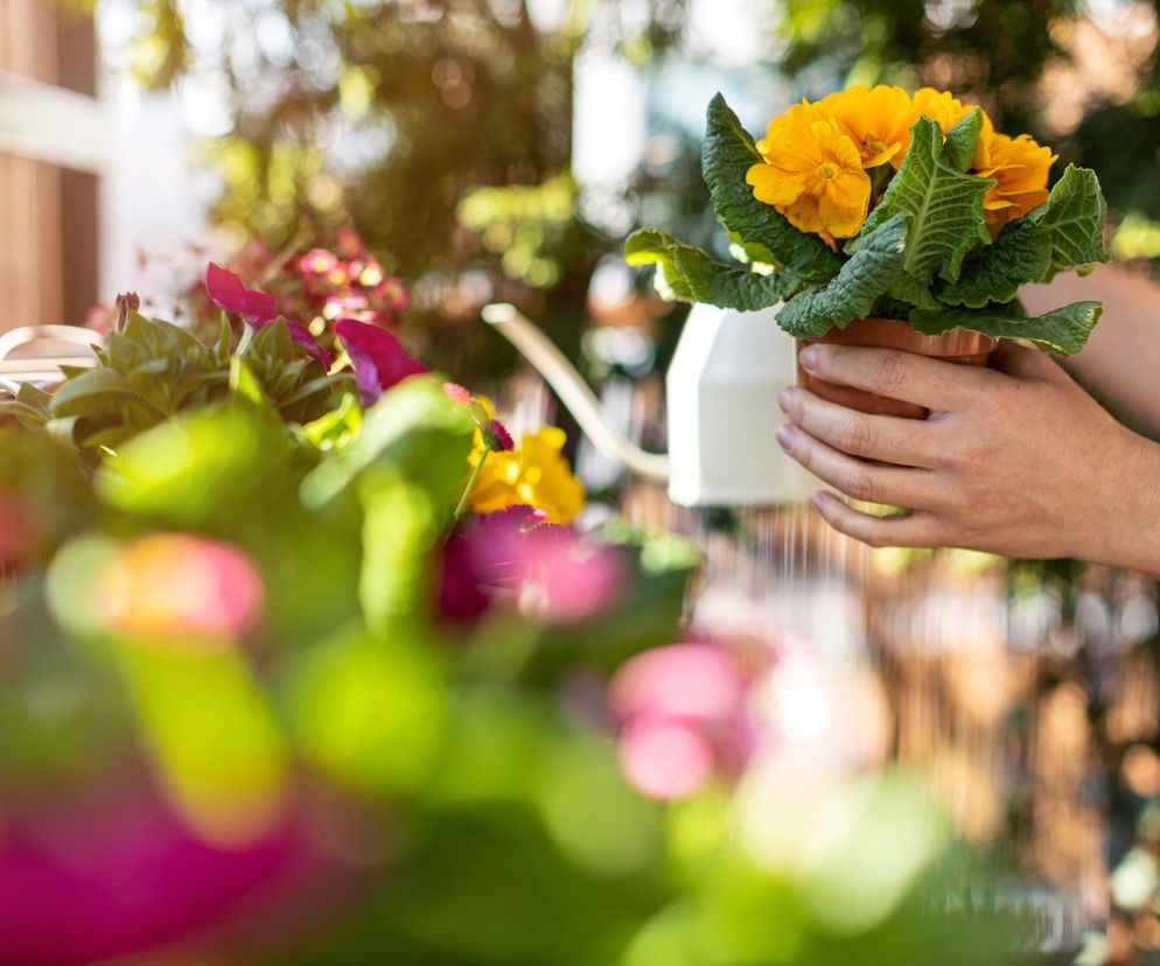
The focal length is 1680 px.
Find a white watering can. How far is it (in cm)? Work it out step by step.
Location: (698, 407)
Opposite edges: (483, 316), (819, 484)
Apparent size = sqrt((819 - 483)^2 + (484 - 316)^2) = 376 px
True size ≈ 21.2 cm
Distance from the camera = focal length * true size / apparent size = 1680 * 21.2 / 376 = 94.7 cm
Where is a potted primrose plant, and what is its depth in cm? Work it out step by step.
Location: (888, 229)
Opposite edges: (636, 232), (1102, 246)
Apparent size = sqrt((1102 - 636)^2 + (246 - 232)^2) = 466 px
True size ≈ 22.7 cm
Distance from the camera = focal length * true size / apparent size = 1680 * 22.7 / 466 = 81.8 cm
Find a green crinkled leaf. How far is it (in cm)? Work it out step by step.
Location: (750, 211)
Opposite edges: (706, 118), (813, 284)
Apparent size = sqrt((813 - 706)^2 + (284 - 118)^2) = 197 px
True size ≈ 10.0 cm
Distance from the camera = focal length * true size / apparent size = 1680 * 10.0 / 197 = 85.3 cm
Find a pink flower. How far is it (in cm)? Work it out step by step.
Location: (526, 569)
Opposite edges: (445, 562), (622, 576)
Apparent size = sqrt((622 - 445)^2 + (576 - 562)^2) = 178 px
True size ≈ 5.4 cm
Distance from the camera = focal length * true size / apparent size = 1680 * 5.4 / 178 = 51.0 cm
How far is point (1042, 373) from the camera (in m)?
0.928
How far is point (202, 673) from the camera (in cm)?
42.1
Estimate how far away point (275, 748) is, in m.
0.417
